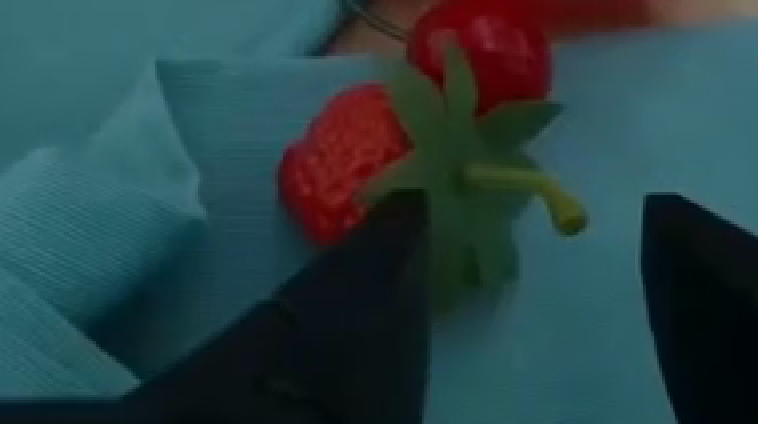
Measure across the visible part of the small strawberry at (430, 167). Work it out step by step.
Physical size ≈ 3.7 cm
Endpoints: (371, 86), (510, 278)
Apparent size = √((510 − 371)² + (278 − 86)²) = 237 px
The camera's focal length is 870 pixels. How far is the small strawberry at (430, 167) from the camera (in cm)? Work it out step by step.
Distance = focal length × physical size ÷ apparent size = 870 × 3.7 ÷ 237 = 13.6 cm
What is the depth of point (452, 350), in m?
0.13
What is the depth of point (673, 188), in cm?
14.8
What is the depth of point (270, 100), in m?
0.15
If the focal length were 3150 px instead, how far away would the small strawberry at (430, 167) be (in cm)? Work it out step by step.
Distance = focal length × physical size ÷ apparent size = 3150 × 3.7 ÷ 237 = 49.2 cm
